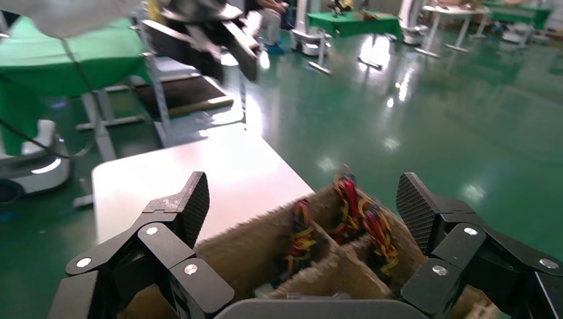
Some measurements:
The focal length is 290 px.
Pixel (x=397, y=80) sits 3.45 meters from the camera.
Comparing pixel (x=257, y=189) and pixel (x=30, y=224), the smaller distance from the camera belongs to pixel (x=257, y=189).
A string stretched from pixel (x=493, y=47) to pixel (x=442, y=160) would measure 4.12 meters.
The z-distance from the camera to pixel (x=408, y=141) is 2.37 meters.
The Euclidean distance from pixel (x=257, y=189) to pixel (x=30, y=224) measures 1.45 meters.
Comparing pixel (x=493, y=47) with pixel (x=516, y=173), the nearer to the camera is pixel (x=516, y=173).
In this image, the depth of pixel (x=442, y=160) is roughly 2.15 meters.
